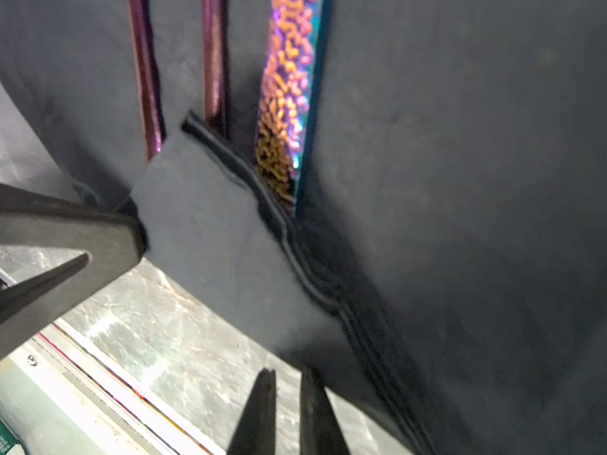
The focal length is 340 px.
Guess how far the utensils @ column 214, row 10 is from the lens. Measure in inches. The depth is 2.6 in.
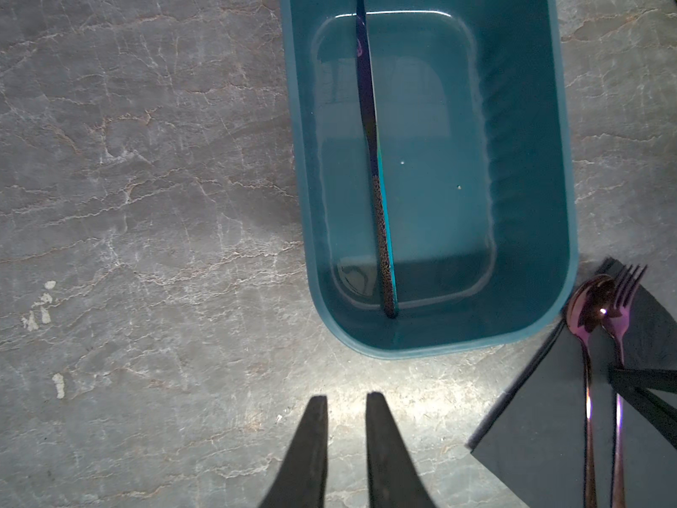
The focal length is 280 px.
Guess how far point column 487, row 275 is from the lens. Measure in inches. The depth is 9.0 in.
